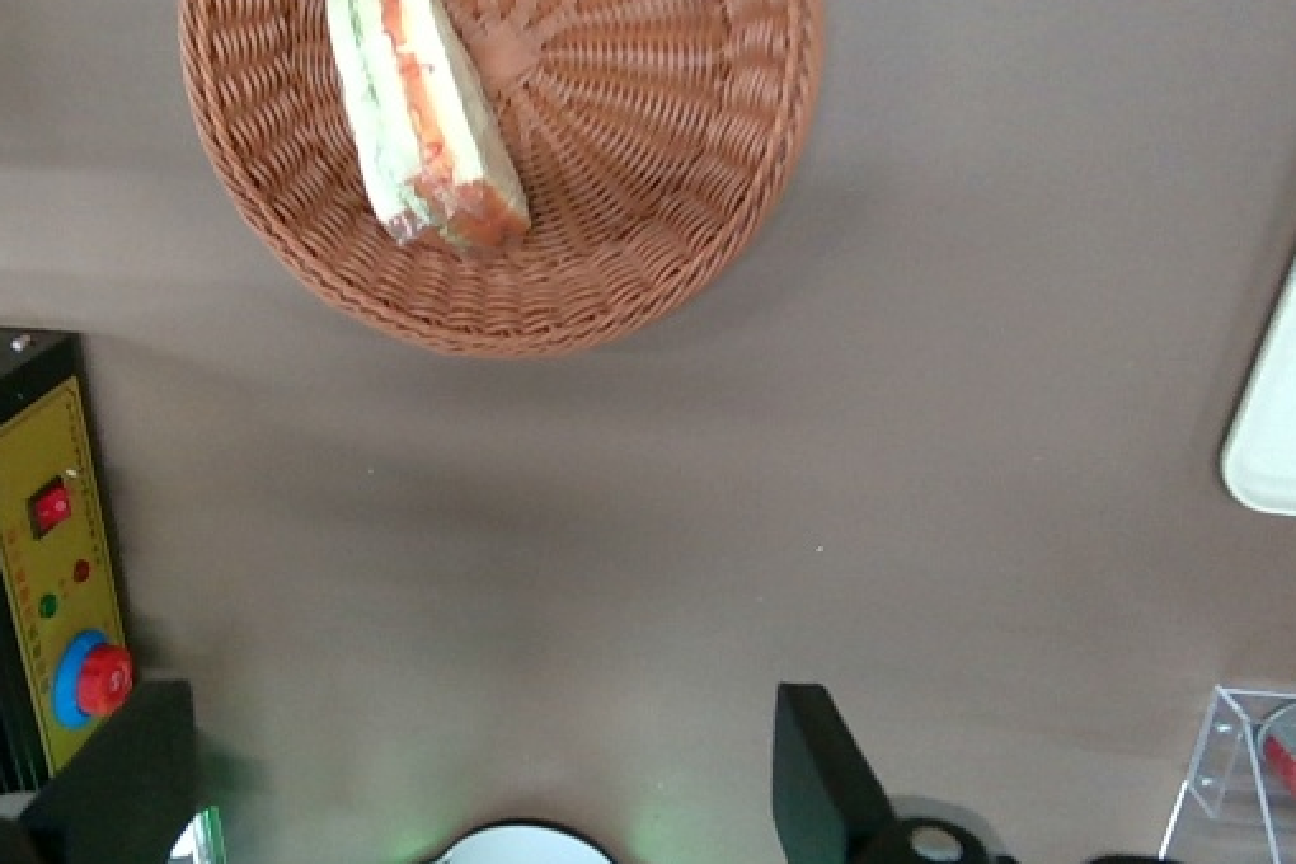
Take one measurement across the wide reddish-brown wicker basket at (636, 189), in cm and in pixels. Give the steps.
True span: about 29.5 cm
Opposite edges: (184, 57), (822, 57)
Span in the image = 822 - 184 = 638 px
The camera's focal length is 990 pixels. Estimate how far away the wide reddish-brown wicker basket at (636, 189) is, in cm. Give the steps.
Distance = focal length * true span / span in the image = 990 * 29.5 / 638 = 45.8 cm
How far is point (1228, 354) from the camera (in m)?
0.52
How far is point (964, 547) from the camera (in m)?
0.58
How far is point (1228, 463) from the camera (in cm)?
53.9
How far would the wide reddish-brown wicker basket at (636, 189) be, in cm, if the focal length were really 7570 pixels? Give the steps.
Distance = focal length * true span / span in the image = 7570 * 29.5 / 638 = 350.0 cm
